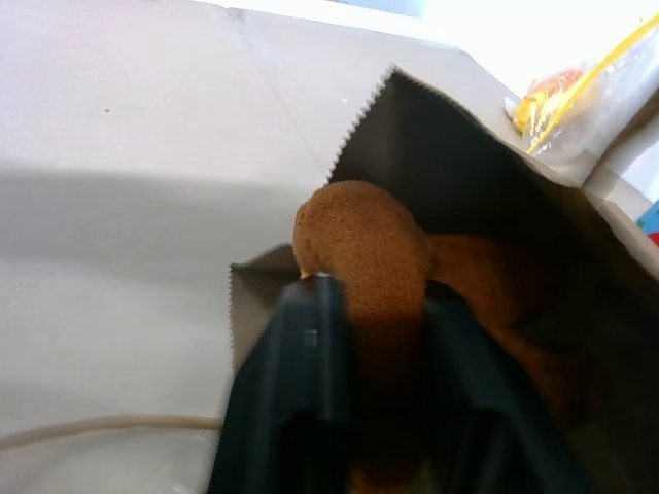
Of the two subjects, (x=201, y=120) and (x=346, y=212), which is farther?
(x=201, y=120)

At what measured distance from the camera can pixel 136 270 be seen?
197 millimetres

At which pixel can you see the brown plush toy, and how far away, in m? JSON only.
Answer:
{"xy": [365, 253], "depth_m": 0.075}

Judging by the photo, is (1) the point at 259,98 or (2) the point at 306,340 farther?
(1) the point at 259,98

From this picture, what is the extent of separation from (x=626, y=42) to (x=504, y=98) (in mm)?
144

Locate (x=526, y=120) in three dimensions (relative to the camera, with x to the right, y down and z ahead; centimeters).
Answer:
(23.9, -14.9, 47.7)

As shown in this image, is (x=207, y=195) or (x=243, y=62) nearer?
(x=207, y=195)

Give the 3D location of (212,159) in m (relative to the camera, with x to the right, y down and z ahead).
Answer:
(-0.077, -0.061, 0.282)

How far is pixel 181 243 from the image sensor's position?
216 mm

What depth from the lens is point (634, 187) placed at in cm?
44.4

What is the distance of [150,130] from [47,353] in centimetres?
18.1

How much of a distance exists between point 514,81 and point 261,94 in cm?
40.4

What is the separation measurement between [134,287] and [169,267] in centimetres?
2.0

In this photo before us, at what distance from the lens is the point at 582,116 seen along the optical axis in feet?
1.59

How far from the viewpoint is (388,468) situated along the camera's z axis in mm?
74

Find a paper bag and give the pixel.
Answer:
(453, 133)

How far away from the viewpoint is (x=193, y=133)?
0.982 ft

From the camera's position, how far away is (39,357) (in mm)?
157

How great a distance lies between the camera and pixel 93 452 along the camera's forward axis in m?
0.14
